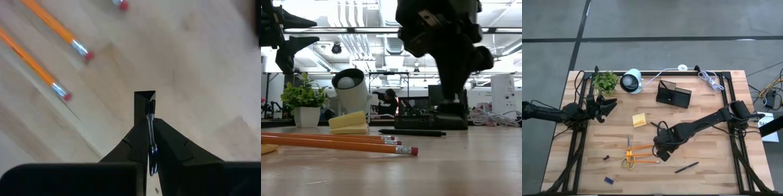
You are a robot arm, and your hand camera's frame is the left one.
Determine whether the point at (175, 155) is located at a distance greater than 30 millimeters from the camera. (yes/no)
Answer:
yes
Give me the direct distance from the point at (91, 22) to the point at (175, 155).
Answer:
129 millimeters
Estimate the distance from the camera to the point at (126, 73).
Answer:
157 millimeters
